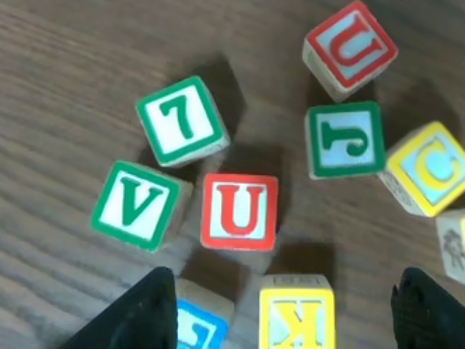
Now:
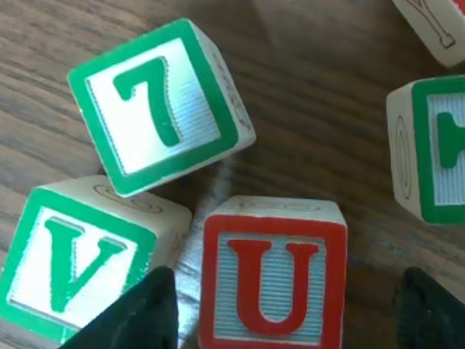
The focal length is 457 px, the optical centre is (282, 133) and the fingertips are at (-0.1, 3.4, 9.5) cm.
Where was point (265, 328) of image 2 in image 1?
[235, 230]
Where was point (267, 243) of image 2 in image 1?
[237, 187]
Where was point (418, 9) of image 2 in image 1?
[316, 71]
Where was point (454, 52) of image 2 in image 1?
[336, 93]
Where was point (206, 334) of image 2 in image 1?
[205, 234]
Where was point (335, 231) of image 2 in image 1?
[271, 181]
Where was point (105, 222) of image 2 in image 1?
[153, 178]
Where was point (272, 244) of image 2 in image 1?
[239, 188]
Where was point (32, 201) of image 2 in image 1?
[114, 168]
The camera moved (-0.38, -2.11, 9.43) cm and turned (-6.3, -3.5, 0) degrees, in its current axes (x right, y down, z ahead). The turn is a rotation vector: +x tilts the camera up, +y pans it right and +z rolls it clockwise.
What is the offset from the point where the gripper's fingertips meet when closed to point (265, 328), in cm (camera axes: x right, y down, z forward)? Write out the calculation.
In image 1: (235, 230)
Lens distortion: small
Corrected for the turn = (235, 230) rotated by (6.3, 3.5, 0) degrees = (264, 178)
Parallax in y = 178 - 328 = -150 px
Pixels from centre = 178 - 133 = 45 px
Depth = (focal length · move down - pixels from centre · move ahead) / parallax = (457 · (-2.11) - 45 · 9.43) / (-150) = (-964.27 - 424.35) / (-150) = -1388.62 / (-150) = 9.3 cm
Right of the camera = (x - centre x) · depth / focal length = (265 - 282) · 9.3 / 457 = -0.3 cm
Down from the camera = (y - centre y) · depth / focal length = (328 - 133) · 9.3 / 457 = 4.0 cm
From the fingertips = (right, down, depth) - fingertips = (-0.3, 4.0, 9.3) - (-0.1, 3.4, 9.5) = (-0.2, 0.6, -0.2) cm
Between the fingers? yes
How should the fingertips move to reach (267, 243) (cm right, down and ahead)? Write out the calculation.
In image 1: (237, 187)
Lens distortion: small
Corrected for the turn = (237, 187) rotated by (6.3, 3.5, 0) degrees = (265, 136)
Parallax in y = 136 - 243 = -107 px
Pixels from centre = 136 - 133 = 3 px
Depth = (focal length · move down - pixels from centre · move ahead) / parallax = (457 · (-2.11) - 3 · 9.43) / (-107) = (-964.27 - 28.29) / (-107) = -992.56 / (-107) = 9.3 cm
Right of the camera = (x - centre x) · depth / focal length = (267 - 282) · 9.3 / 457 = -0.3 cm
Down from the camera = (y - centre y) · depth / focal length = (243 - 133) · 9.3 / 457 = 2.2 cm
From the fingertips = (right, down, depth) - fingertips = (-0.3, 2.2, 9.3) - (-0.1, 3.4, 9.5) = (-0.2, -1.2, -0.2) cm
Between the fingers? maybe
